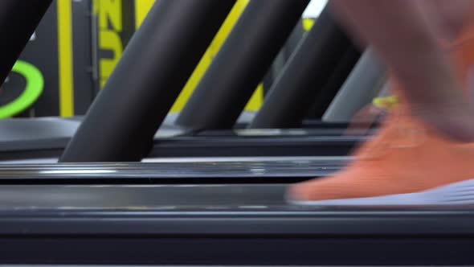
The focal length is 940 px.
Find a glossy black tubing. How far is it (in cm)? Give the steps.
Pixel: (304, 75)
Opposite edges: (268, 127), (337, 24)
Size in pixels = √((337 - 268)² + (127 - 24)²) = 124 px
Actual size ≈ 33.0 cm
Depth = focal length · actual size / size in pixels = 940 · 33.0 / 124 = 250.2 cm
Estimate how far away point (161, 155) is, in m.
1.937
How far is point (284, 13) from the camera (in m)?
2.171
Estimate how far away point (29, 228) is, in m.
1.282
